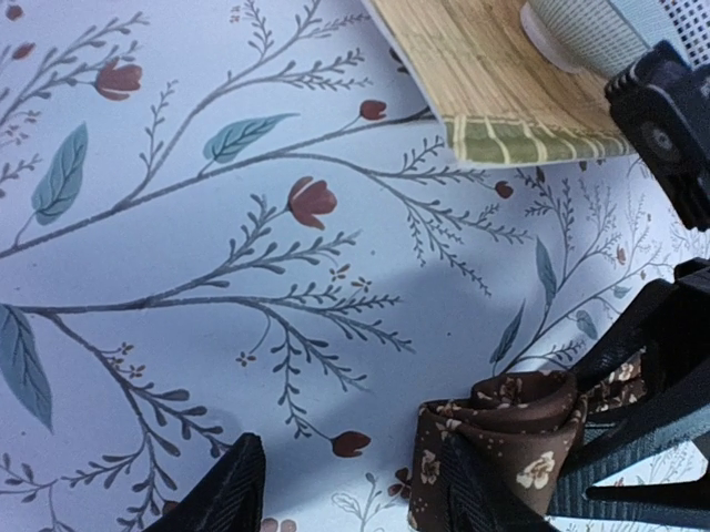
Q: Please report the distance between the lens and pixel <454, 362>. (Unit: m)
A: 0.123
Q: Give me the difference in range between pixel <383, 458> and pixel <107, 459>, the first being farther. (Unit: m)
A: 0.030
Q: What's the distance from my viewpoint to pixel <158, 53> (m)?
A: 0.099
